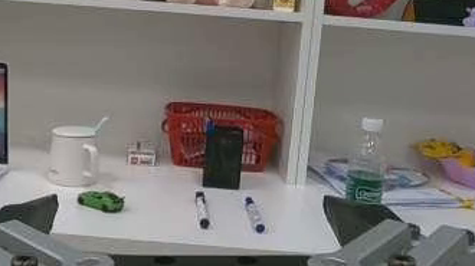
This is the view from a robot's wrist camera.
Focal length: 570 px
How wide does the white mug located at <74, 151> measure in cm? 8.9 cm
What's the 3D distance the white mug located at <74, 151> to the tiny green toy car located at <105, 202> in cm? 14.5 cm
